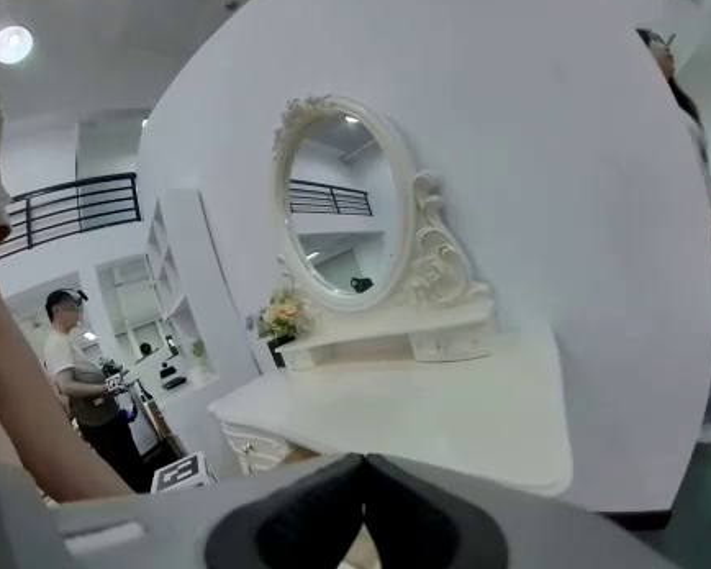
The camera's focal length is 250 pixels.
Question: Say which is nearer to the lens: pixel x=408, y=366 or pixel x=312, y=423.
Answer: Pixel x=312, y=423 is closest.

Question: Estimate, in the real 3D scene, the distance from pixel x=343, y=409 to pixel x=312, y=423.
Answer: Looks like 0.071 m.

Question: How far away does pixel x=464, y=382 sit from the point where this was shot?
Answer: Estimated at 0.407 m.

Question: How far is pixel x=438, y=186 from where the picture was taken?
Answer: Estimated at 0.626 m.

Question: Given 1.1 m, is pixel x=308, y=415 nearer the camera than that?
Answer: yes

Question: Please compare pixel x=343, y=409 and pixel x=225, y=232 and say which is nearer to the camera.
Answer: The closer one is pixel x=343, y=409.

